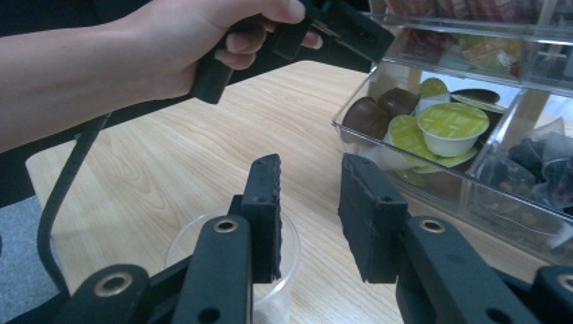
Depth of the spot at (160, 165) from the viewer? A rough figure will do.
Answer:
About 39 centimetres.
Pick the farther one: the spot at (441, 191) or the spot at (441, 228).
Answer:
The spot at (441, 191).
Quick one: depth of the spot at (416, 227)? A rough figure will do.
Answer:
About 7 centimetres.
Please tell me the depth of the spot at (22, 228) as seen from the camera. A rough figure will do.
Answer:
About 114 centimetres.
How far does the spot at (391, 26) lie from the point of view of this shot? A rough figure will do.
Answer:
About 27 centimetres.
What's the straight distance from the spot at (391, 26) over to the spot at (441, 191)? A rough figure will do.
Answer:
About 16 centimetres.
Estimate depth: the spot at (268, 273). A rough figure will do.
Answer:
About 8 centimetres.
